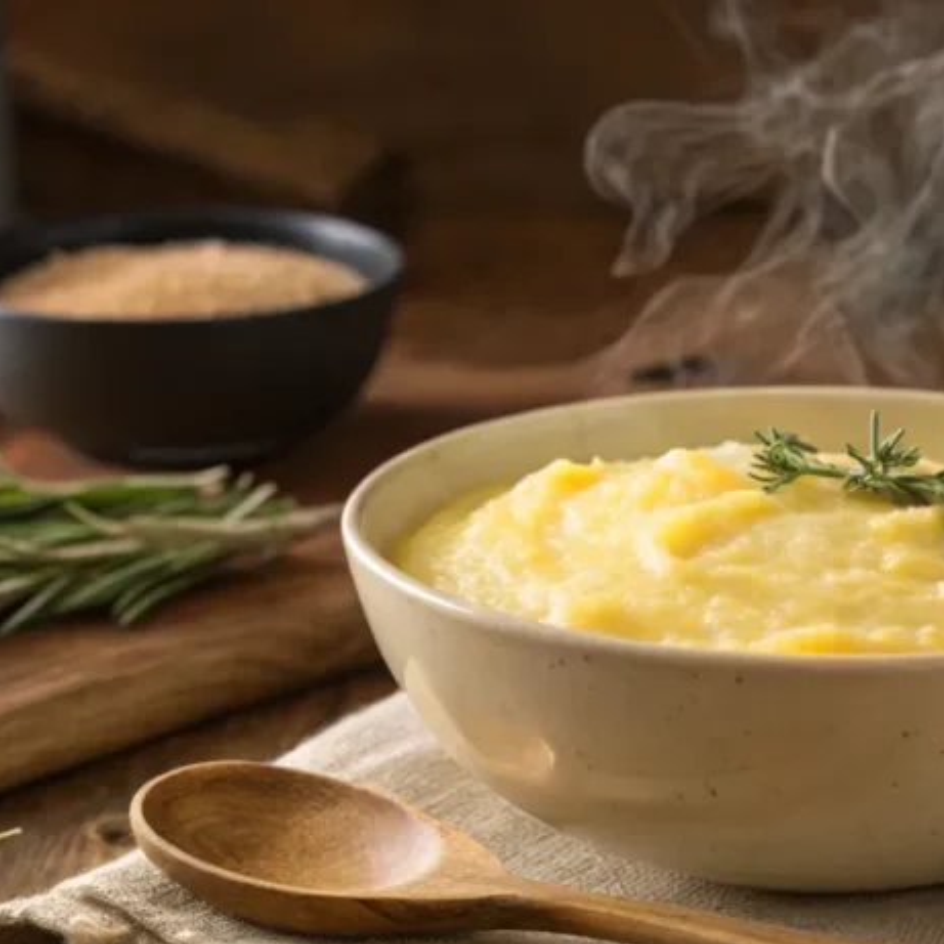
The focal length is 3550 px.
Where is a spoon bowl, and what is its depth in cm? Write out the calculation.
Pixel: (306, 846)
Edge pixels: (134, 818), (494, 883)
Apparent span = sqrt((494 - 134)^2 + (883 - 818)^2) = 366 px
Actual span: about 6.3 cm
Distance = focal length * actual span / apparent span = 3550 * 6.3 / 366 = 61.1 cm
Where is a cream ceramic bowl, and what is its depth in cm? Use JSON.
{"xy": [830, 715], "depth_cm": 56.4}
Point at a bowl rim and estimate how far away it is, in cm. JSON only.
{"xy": [842, 664], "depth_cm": 56.0}
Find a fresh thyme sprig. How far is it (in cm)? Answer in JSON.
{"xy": [936, 488], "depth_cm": 61.8}
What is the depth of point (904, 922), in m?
0.600
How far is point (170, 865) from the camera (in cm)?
60.2
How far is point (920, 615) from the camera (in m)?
0.584
